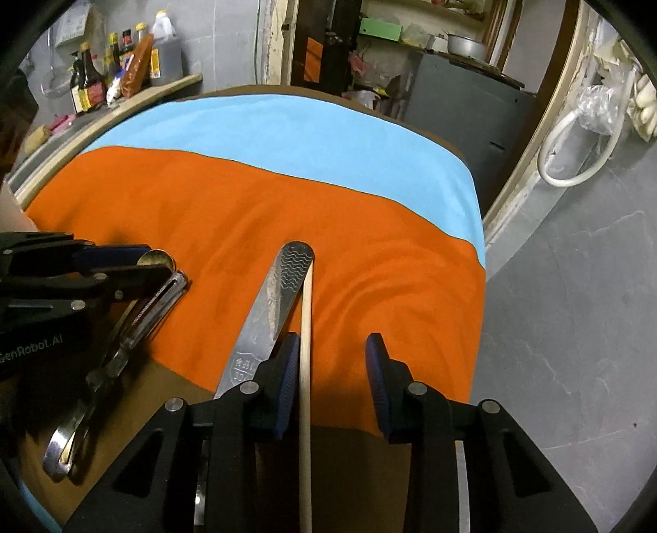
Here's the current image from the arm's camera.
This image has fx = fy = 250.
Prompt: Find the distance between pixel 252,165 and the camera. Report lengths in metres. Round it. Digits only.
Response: 0.18

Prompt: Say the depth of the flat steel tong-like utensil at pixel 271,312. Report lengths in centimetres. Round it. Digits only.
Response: 12

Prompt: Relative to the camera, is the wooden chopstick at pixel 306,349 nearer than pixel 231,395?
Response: no

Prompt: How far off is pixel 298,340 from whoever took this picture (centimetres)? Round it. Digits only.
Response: 11

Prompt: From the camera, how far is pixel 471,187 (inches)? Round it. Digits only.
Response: 9

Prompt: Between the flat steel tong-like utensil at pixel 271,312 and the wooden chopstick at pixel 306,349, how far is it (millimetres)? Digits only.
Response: 24

